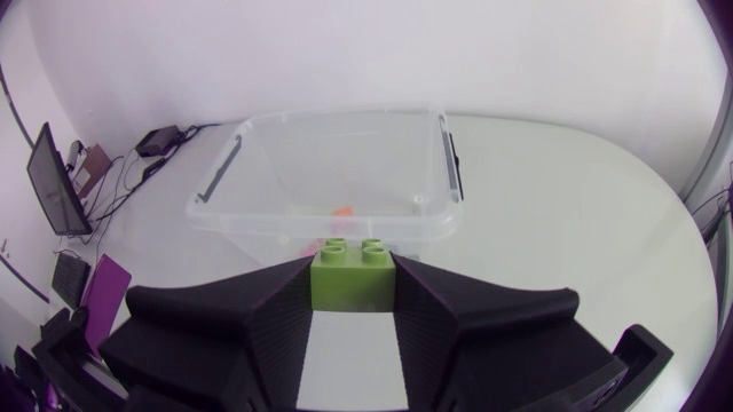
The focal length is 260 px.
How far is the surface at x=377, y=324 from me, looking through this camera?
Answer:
30.2 centimetres
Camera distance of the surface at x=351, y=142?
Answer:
36.3 centimetres
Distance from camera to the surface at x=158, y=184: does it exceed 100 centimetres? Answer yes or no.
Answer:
No
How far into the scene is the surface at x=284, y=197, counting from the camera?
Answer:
44.6 centimetres
